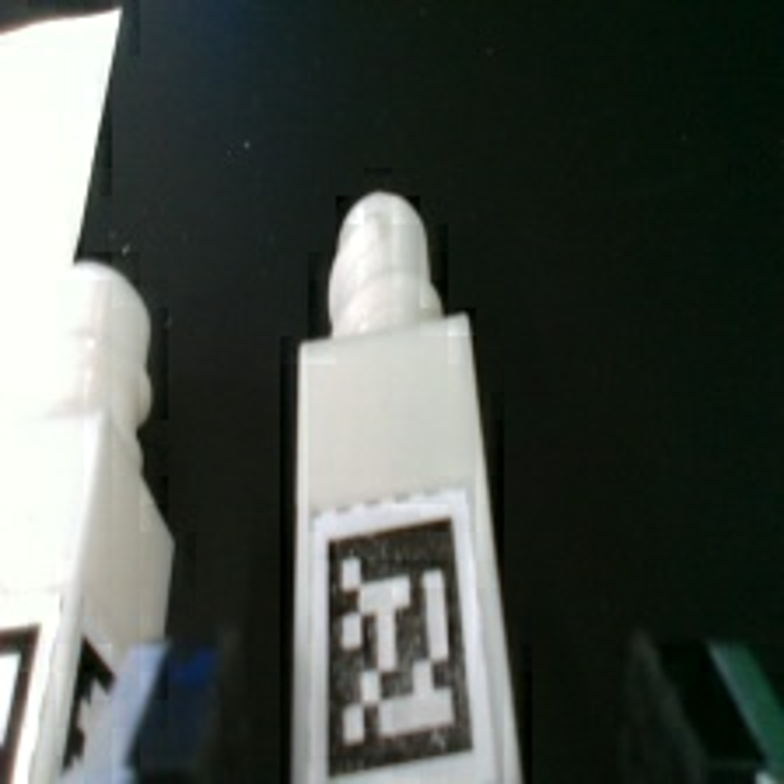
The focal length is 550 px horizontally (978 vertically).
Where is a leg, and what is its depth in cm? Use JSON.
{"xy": [390, 421], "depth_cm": 9.1}
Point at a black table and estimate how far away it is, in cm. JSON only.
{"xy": [229, 211], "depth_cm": 15.3}
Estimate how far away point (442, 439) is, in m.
0.09
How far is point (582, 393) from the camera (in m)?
0.12
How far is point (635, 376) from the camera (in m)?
0.13
